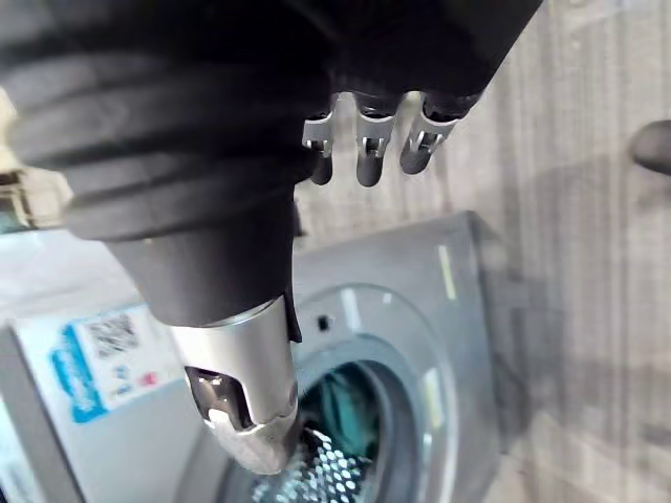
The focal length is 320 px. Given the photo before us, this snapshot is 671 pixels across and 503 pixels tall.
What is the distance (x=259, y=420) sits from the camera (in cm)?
8.3

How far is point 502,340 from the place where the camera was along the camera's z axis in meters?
0.602

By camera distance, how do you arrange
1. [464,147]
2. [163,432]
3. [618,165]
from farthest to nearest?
[464,147] → [618,165] → [163,432]

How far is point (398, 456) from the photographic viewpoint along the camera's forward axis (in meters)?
0.451

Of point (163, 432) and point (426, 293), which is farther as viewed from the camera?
point (426, 293)

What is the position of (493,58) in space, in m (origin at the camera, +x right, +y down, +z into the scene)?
(0.040, -0.049, 0.075)

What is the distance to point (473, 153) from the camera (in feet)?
1.842

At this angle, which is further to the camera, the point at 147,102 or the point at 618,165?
the point at 618,165

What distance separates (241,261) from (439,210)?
2.039ft

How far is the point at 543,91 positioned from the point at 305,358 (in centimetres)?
52.5

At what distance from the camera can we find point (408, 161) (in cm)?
18.0

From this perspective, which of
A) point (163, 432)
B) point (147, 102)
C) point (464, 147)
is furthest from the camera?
point (464, 147)

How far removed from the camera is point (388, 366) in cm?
41.2

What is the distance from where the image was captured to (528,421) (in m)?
0.604

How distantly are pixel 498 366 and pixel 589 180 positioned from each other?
0.363 meters

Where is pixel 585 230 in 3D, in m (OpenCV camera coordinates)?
(0.396, -0.050, 0.483)

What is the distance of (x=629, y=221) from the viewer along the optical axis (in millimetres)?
447

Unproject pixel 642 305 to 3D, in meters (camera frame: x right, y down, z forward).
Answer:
(0.463, 0.063, 0.458)

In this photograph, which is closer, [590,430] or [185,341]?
[185,341]

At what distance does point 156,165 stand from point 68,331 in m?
0.212

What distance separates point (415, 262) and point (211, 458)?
35.3 cm

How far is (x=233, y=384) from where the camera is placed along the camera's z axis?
0.243 feet

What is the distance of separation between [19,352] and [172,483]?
136 mm
